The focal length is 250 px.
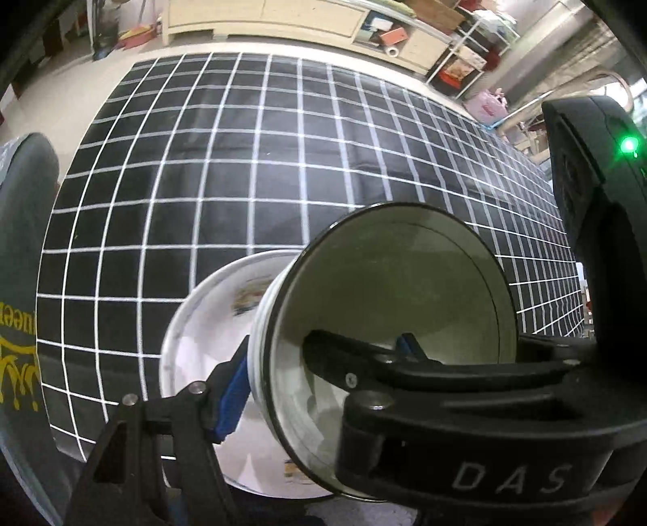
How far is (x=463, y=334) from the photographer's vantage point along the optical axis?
118 millimetres

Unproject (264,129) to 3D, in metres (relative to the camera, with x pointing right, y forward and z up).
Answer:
(-0.066, 0.220, 0.148)

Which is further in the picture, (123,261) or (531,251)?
(531,251)

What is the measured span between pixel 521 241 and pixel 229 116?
478mm

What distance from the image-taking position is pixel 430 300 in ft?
0.40

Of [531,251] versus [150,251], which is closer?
[150,251]

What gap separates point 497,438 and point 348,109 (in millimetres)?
341

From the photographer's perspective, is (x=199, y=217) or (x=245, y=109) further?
(x=245, y=109)

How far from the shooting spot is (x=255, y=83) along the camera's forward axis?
23.7 centimetres

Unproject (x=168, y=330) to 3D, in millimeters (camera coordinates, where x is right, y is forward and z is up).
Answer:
(-109, 142, -41)

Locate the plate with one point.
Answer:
[194,347]

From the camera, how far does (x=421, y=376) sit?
0.06 meters

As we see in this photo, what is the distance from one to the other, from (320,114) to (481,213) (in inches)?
10.17

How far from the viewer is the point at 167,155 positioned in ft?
0.59

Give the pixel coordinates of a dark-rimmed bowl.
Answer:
(404, 283)

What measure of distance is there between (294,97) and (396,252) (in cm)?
25.7

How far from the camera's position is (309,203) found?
0.697 ft

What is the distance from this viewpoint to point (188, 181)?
181mm

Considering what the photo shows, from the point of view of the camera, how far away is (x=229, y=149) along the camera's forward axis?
20.2cm

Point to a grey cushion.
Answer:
(24, 283)
